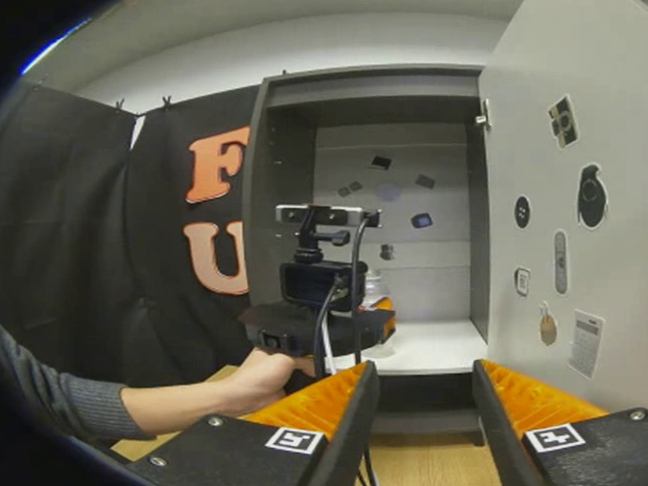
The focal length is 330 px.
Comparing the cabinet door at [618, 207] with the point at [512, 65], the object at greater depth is the point at [512, 65].
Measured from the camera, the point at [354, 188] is 0.808m away.
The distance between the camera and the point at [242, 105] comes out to 1.108m.
